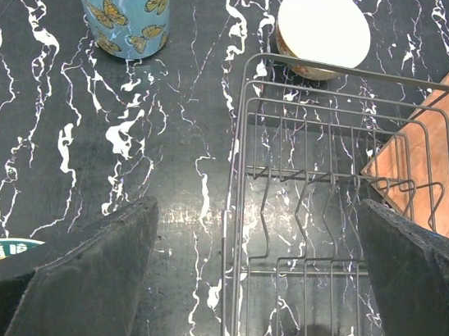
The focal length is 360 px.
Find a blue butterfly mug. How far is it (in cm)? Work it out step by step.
Pixel: (121, 36)
Edges: (85, 11), (169, 11)
Size in pixels = 169 − 85 = 84 px
Real size ≈ 7.8 cm
Distance from the camera = focal length × real size / size in pixels = 360 × 7.8 / 84 = 33.4 cm
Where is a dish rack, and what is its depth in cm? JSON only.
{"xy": [315, 129], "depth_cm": 44.3}
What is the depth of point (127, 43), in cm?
36.8
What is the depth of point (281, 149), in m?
0.42
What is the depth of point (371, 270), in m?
0.13
